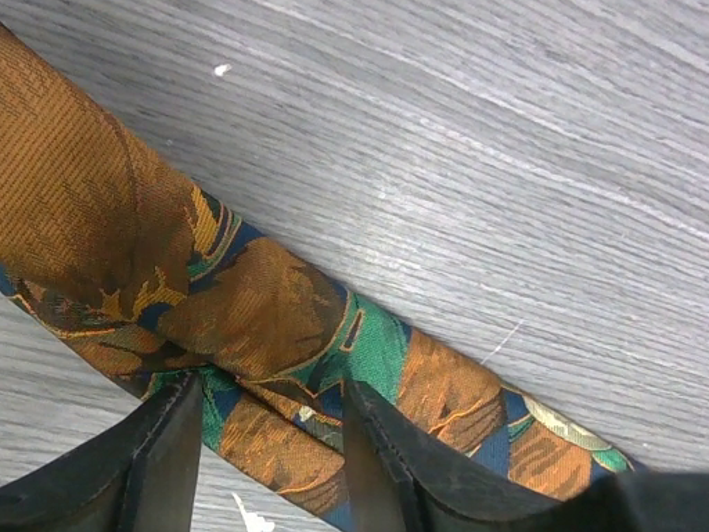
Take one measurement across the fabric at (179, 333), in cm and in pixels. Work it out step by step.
Actual size ~ 5.1 cm
Endpoints: (137, 395), (254, 228)
Size in the image = sqrt((254 - 137)**2 + (395 - 228)**2) = 204 px
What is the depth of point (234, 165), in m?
0.133
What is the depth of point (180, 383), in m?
0.138
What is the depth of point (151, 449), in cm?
9.6
